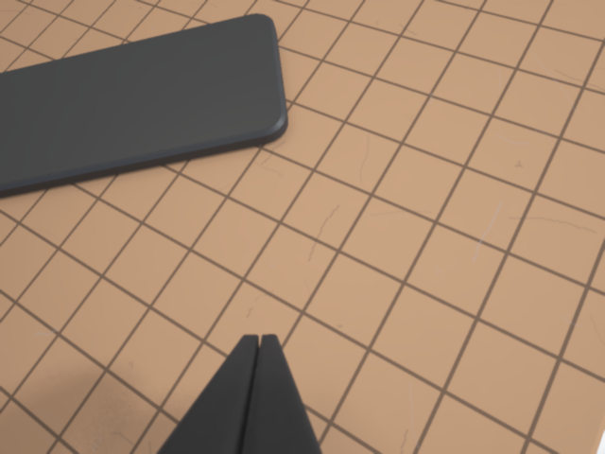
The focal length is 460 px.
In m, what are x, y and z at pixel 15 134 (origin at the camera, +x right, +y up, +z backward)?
(-0.126, 0.041, -0.202)

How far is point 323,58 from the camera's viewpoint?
0.202 m

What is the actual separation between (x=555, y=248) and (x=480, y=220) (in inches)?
0.96

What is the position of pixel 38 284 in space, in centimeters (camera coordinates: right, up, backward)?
(-10.2, -2.2, -17.8)

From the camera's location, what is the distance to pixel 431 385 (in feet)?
0.456

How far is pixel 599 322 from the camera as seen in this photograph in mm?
138

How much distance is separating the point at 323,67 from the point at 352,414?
0.140 meters

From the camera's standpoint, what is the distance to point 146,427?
148 millimetres

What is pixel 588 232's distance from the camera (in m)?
0.150

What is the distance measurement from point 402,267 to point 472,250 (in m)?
0.024

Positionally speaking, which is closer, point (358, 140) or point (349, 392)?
point (349, 392)

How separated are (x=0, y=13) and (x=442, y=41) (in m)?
0.240

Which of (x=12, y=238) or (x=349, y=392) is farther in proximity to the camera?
(x=12, y=238)

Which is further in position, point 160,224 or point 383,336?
point 160,224

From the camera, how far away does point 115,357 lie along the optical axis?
0.524 feet

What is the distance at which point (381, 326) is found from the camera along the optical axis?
0.488 ft

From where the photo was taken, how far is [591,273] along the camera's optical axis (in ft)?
0.475
